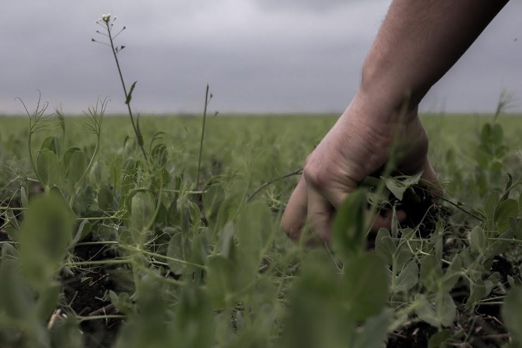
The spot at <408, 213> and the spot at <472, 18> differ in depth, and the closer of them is the spot at <472, 18>.
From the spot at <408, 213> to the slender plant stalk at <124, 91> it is 36.7cm.
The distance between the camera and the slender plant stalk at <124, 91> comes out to 78.8cm.
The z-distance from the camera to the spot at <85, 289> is 70.8cm.
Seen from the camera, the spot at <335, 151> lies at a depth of 77.2cm.
